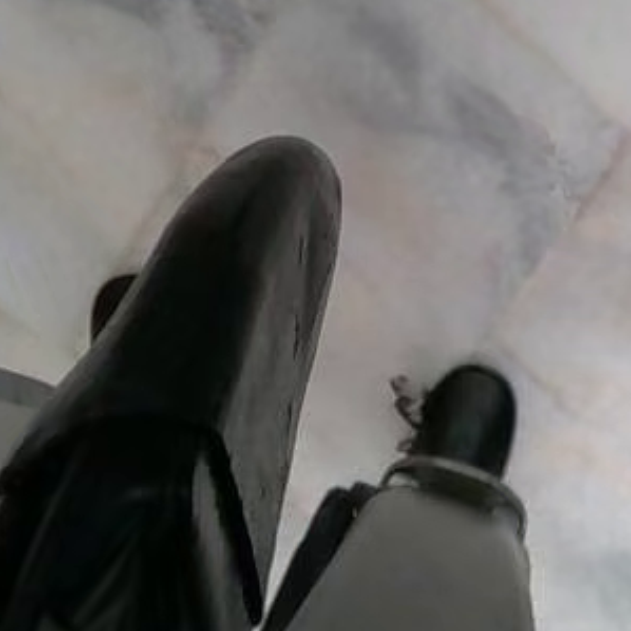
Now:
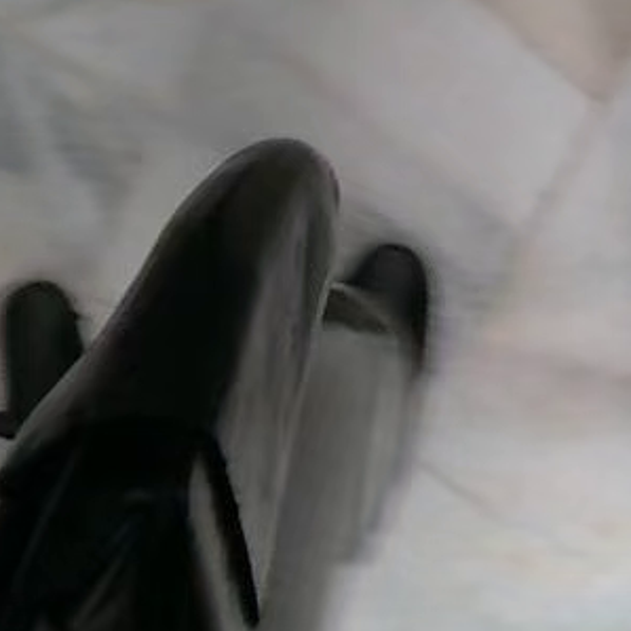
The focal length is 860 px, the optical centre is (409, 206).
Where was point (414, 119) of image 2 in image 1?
[539, 10]
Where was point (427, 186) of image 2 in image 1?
[543, 76]
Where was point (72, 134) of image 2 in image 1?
out of view
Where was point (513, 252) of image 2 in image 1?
[620, 150]
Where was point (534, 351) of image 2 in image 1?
[629, 250]
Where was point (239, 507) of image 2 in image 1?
on the gripper
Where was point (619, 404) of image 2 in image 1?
out of view
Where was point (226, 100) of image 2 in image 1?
out of view
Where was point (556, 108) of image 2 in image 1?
out of view
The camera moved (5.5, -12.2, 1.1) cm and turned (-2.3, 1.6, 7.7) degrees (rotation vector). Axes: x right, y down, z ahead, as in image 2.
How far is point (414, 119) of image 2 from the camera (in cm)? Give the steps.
Same point in image 1: (539, 10)
Lens distortion: small
With the camera's turn undone = (539, 10) rotated by (2.3, -1.6, -7.7) degrees = (486, -40)
Shift in y = -40 - 119 = -159 px
Pixels from centre = -40 - 206 = -246 px
Depth = (focal length * move down - pixels from centre * move ahead) / shift = (860 * (-12.2) - (-246) * 1.1) / (-159) = (-10492 - (-270.6)) / (-159) = -10221.4 / (-159) = 64.3 cm
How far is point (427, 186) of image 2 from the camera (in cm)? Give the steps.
Same point in image 1: (543, 76)
Lens distortion: small
With the camera's turn undone = (543, 76) rotated by (2.3, -1.6, -7.7) degrees = (498, 26)
Shift in y = 26 - 186 = -160 px
Pixels from centre = 26 - 206 = -180 px
Depth = (focal length * move down - pixels from centre * move ahead) / shift = (860 * (-12.2) - (-180) * 1.1) / (-160) = (-10492 - (-198)) / (-160) = -10294 / (-160) = 64.3 cm
